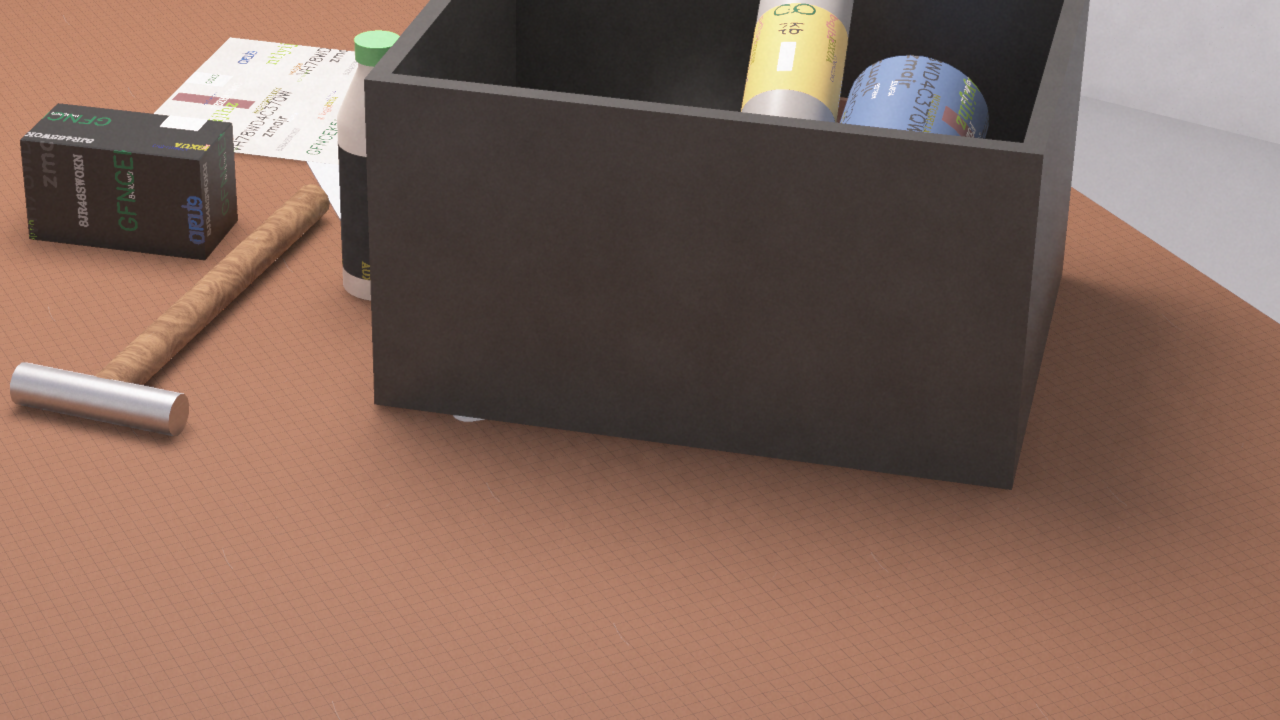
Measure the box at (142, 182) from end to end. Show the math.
Real size: about 14.7 cm
Edge pixels: (23, 169), (236, 193)
Apparent size = sqrt((236 - 23)^2 + (193 - 169)^2) = 214 px
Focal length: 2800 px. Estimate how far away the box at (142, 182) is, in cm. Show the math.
Distance = focal length * real size / apparent size = 2800 * 14.7 / 214 = 192.3 cm
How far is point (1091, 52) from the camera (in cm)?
458.1
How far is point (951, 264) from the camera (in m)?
1.62
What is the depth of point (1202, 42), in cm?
446.6
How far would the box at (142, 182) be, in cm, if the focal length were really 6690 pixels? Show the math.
Distance = focal length * real size / apparent size = 6690 * 14.7 / 214 = 459.5 cm
